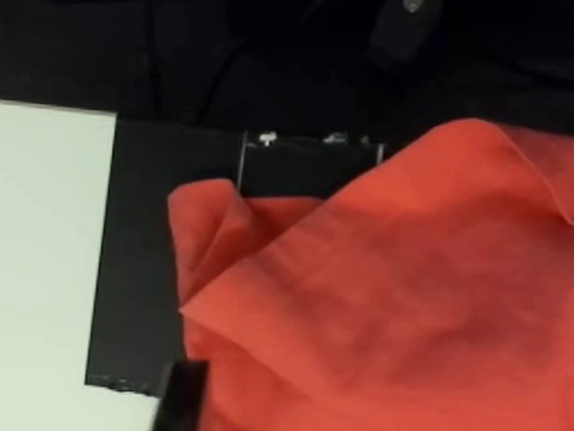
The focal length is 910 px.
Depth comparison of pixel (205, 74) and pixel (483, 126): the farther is pixel (205, 74).
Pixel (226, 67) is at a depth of 113.7 cm.
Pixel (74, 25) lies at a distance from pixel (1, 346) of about 90.5 cm.
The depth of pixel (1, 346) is 35.9 cm.
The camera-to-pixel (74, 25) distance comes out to 119.8 cm.
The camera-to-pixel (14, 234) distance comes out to 35.6 cm.
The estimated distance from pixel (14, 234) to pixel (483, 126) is 18.4 cm.
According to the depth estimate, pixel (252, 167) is 34.3 cm from the camera.
